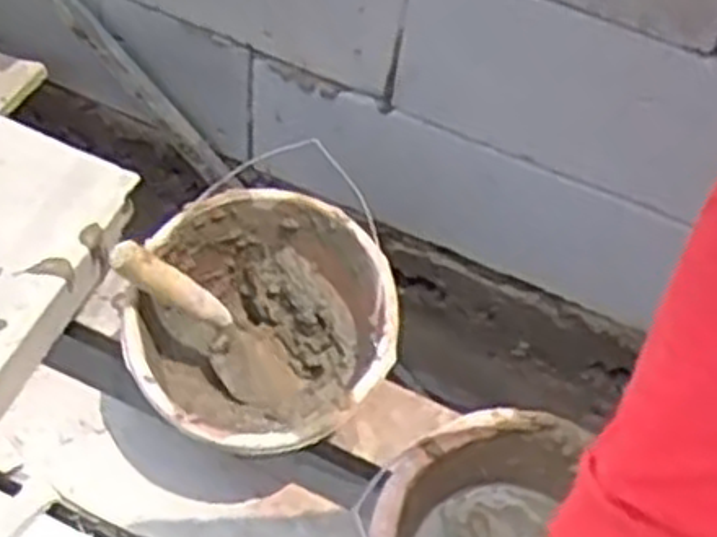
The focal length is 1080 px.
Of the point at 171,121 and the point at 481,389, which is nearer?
the point at 171,121

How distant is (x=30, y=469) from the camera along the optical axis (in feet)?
3.280

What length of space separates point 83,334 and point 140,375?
0.256 meters

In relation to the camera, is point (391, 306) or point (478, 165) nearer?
point (391, 306)

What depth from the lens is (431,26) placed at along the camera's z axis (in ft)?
3.453

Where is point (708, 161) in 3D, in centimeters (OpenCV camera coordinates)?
(33.6, -10.3, 105.1)

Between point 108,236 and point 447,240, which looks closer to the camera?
point 108,236

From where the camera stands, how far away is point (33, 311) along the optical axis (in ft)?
3.313

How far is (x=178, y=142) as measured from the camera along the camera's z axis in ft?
4.365

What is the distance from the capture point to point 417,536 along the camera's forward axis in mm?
951

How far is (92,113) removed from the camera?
4.404 ft

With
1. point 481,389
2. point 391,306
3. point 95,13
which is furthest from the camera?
point 481,389

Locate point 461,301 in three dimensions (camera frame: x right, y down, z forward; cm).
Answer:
(13.0, 4.2, 136.8)

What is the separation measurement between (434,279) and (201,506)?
1.560 feet

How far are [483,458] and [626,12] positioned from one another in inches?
15.95

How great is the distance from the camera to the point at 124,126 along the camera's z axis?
4.447 feet

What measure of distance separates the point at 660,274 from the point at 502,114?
26.1cm

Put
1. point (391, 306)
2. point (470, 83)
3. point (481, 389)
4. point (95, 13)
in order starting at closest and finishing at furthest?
point (391, 306) → point (470, 83) → point (95, 13) → point (481, 389)

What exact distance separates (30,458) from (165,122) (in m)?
0.467

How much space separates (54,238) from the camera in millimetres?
1048

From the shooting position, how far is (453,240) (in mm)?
1282

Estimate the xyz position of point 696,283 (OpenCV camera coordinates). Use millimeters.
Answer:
(117, 5, 379)

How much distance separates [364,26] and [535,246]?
1.091 feet
